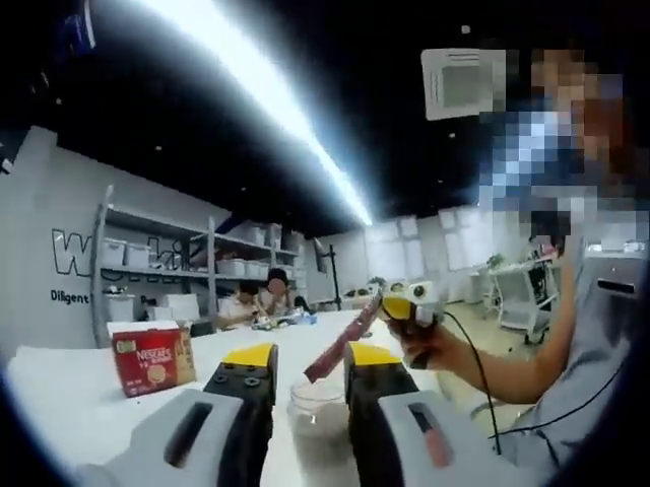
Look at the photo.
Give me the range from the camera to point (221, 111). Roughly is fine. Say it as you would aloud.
One hundred fifty-eight centimetres.
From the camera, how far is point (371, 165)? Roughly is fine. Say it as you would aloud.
Two hundred ninety-one centimetres.
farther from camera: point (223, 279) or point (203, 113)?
Point (223, 279).
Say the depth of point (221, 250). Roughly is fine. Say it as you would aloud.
Three hundred forty-two centimetres.
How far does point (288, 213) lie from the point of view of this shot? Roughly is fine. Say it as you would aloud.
Four hundred forty-seven centimetres.
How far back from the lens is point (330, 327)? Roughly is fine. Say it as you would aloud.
One hundred twenty-four centimetres.
